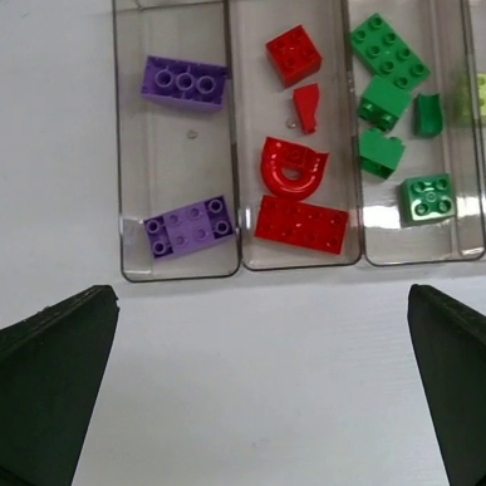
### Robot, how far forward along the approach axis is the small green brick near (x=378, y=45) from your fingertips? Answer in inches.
Approximately 10 inches

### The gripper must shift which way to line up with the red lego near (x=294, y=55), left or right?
Right

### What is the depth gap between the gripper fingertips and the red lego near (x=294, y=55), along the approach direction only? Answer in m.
Approximately 0.25 metres

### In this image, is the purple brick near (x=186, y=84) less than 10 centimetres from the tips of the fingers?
No

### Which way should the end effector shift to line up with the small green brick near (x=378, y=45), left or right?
Right

